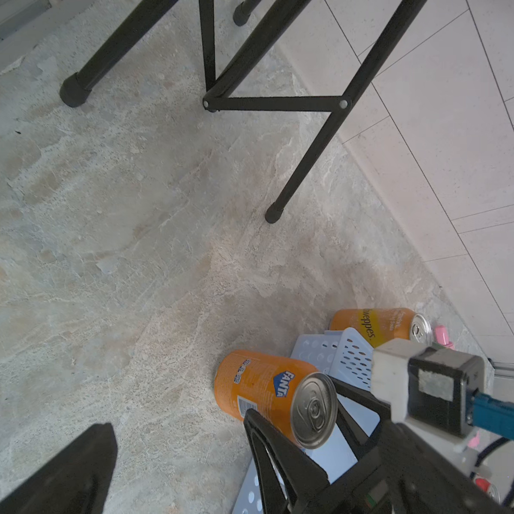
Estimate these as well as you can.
Measured left/right from the fingertips, the can at (279, 386) sits 24 millimeters right.
Looking down the gripper's axis, the fingertips are behind the can at (279, 386) by 98 millimeters.
